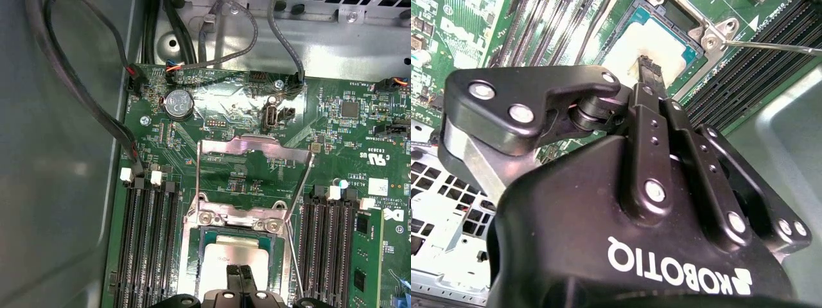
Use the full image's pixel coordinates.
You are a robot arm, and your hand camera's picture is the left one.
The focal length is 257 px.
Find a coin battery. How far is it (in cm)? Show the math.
Position in the image: (178, 103)
Endpoints: (168, 93), (190, 115)
Apparent size = √((190 - 168)² + (115 - 93)²) = 31 px
Actual size ≈ 2.2 cm
Distance from the camera = focal length × actual size / apparent size = 257 × 2.2 / 31 = 18.2 cm
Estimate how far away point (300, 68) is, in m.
0.140
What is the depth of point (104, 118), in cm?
12.0
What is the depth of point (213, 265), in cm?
16.8
